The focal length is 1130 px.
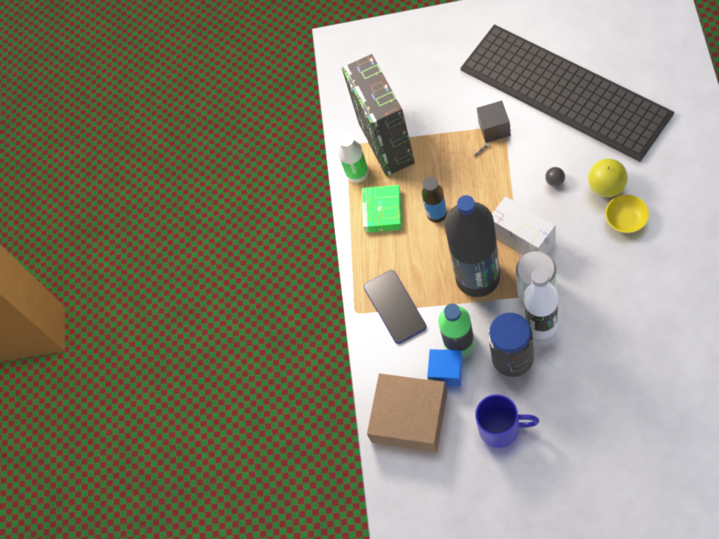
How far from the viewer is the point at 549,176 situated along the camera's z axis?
222.9 cm

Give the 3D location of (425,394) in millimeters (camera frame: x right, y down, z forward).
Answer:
(120, 229, 2059)

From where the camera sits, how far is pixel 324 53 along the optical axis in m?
2.481

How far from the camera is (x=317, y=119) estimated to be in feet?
10.853

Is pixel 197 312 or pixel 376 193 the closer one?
pixel 376 193

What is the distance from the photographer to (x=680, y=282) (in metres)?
2.131

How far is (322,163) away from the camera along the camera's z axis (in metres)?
3.244

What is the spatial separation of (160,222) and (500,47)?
49.89 inches

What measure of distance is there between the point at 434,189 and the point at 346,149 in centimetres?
20.4

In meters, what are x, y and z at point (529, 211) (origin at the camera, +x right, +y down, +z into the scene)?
(0.325, -0.111, 2.155)

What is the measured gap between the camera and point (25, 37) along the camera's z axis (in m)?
3.616

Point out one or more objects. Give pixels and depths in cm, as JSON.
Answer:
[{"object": "block", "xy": [493, 121], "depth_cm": 227.7}, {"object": "bottle", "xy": [541, 304], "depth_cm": 199.2}]

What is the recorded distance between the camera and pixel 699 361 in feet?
6.768

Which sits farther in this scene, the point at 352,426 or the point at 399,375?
the point at 352,426

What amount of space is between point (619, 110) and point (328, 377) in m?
1.101

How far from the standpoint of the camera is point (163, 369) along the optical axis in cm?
305.5

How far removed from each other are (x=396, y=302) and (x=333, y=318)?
0.853 m
